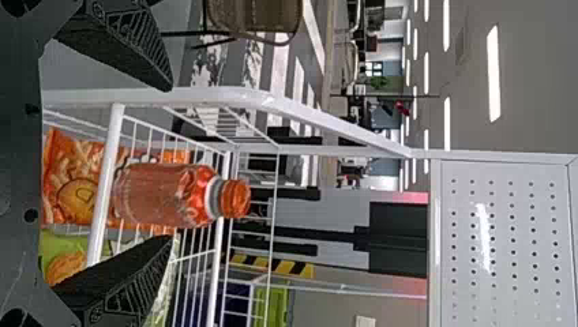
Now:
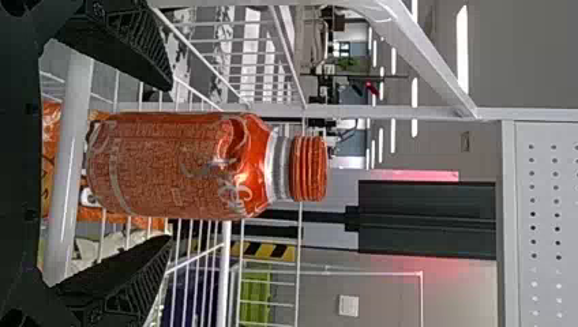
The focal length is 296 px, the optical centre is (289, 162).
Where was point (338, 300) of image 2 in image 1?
[355, 321]
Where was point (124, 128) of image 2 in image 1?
[133, 174]
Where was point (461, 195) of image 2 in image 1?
hidden
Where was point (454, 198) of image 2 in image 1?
hidden
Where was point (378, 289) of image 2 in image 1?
[395, 312]
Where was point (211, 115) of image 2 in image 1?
[179, 167]
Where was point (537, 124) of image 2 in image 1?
[459, 163]
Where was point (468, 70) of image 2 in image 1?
[500, 90]
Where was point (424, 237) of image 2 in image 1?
hidden
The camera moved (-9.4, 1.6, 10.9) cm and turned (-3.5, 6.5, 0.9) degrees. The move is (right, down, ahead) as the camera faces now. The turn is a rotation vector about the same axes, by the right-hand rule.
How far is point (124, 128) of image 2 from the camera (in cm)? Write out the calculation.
Match in image 1: (133, 174)
Lens distortion: small
With the camera's turn undone = (133, 174) rotated by (3.5, -6.5, -0.9) degrees = (87, 159)
Shift in x = 87 - 124 = -37 px
Pixels from centre = 87 - 289 = -202 px
Depth = (focal length * move right - pixels from centre * move ahead) / shift = (296 * (-9.4) - (-202) * 10.9) / (-37) = (-2782.4 - (-2201.8)) / (-37) = -580.6 / (-37) = 15.7 cm
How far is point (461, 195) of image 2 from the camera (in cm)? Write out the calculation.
Match in image 1: hidden, so can't triangulate
Depth: about 123.5 cm
